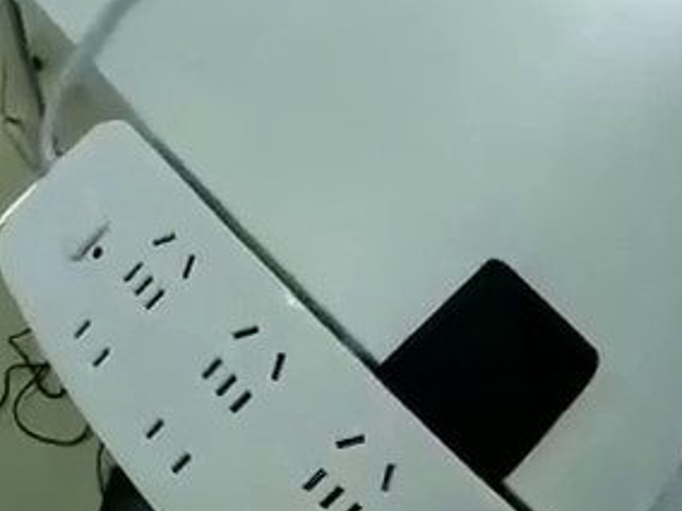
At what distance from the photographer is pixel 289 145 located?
18.4cm

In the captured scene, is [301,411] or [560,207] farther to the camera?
[560,207]

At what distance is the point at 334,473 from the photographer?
124 millimetres

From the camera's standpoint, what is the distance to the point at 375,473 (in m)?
0.123

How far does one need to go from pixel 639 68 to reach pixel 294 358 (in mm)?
210

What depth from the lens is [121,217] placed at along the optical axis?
160 mm

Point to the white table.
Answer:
(558, 25)

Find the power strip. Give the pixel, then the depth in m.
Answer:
(258,423), 0.131 m

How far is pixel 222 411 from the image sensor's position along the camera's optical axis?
133 mm

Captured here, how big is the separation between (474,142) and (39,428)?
3.442 ft

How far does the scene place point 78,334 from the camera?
146 mm

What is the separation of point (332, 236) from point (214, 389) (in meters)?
0.063

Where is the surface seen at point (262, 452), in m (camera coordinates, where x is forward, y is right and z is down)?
(0.128, -0.022, 0.052)

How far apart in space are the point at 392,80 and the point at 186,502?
0.556 ft

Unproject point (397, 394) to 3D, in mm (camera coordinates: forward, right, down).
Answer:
(143, 16, 41)

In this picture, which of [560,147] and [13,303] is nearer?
[560,147]

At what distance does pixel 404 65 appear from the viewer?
0.658ft

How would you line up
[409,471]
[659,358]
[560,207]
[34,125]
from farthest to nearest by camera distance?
[34,125] > [560,207] > [659,358] > [409,471]

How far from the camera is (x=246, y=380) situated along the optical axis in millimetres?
135
